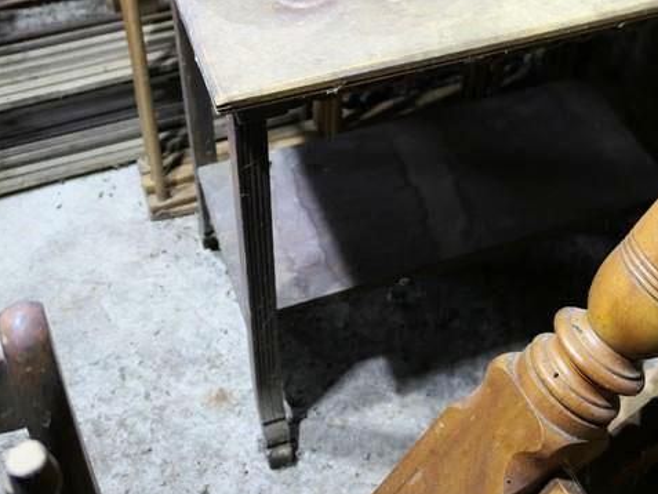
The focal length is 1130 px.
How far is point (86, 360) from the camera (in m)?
1.899
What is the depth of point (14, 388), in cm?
93.0
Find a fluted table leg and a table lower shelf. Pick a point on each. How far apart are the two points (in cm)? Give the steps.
Fluted table leg: at (261, 278), depth: about 158.3 cm
Table lower shelf: at (439, 191), depth: about 190.1 cm
Offset in the image plane: about 27.6 cm
Depth offset = 190.1 - 158.3 = 31.8 cm
Straight-line distance = sqrt(offset in the image plane^2 + depth offset^2) = sqrt(27.6^2 + 31.8^2) = 42.1 cm
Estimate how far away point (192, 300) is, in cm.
200.5
